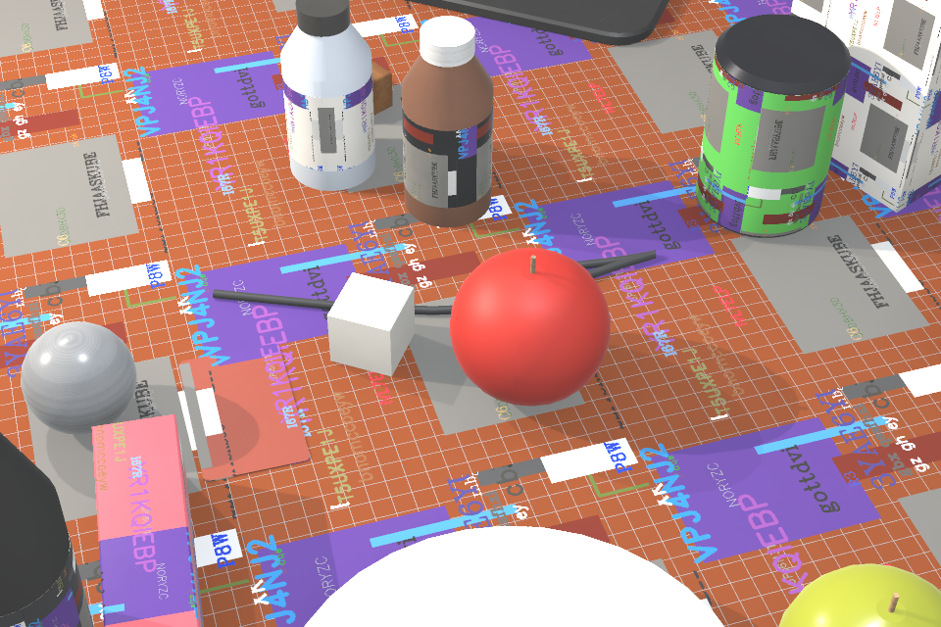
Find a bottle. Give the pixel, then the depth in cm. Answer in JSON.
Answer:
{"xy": [447, 127], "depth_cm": 87.1}

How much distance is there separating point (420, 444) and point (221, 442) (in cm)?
10.1

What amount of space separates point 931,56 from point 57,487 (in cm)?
51.4

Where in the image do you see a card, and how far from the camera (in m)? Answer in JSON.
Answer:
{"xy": [242, 412], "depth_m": 0.815}

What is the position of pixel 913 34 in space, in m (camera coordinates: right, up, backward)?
(0.242, 0.152, -0.862)

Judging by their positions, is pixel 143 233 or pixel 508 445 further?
pixel 143 233

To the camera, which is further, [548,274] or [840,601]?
[548,274]

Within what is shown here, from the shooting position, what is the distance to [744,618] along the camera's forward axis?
727 millimetres

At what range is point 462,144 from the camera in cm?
88.1

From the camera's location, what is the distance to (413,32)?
1.065m

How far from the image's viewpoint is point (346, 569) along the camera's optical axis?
74.5cm

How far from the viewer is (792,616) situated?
0.658 m

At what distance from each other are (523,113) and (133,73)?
0.256m

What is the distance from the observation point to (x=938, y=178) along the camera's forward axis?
94.6cm

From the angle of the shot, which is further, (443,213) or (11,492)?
(443,213)

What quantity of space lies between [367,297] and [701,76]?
1.062 ft

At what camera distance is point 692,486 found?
0.783 meters

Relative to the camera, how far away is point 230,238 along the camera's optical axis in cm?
91.3

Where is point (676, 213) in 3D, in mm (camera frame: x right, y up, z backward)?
(122, 59, -933)
